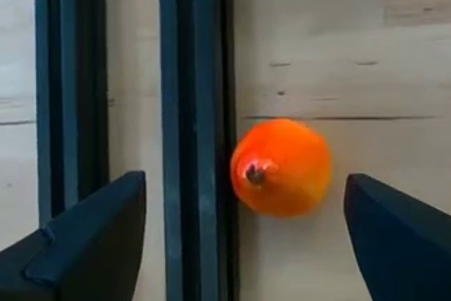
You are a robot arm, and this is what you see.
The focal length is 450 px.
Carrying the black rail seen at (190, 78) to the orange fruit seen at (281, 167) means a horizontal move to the right in the frame.
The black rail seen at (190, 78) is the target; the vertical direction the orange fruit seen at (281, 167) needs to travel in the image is up.
